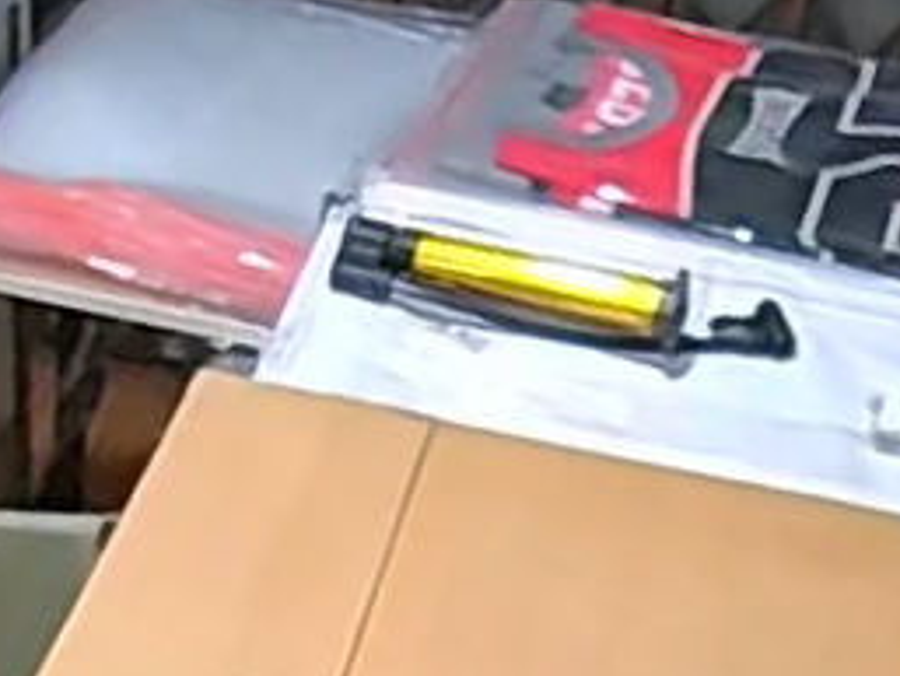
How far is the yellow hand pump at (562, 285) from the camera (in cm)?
110.3
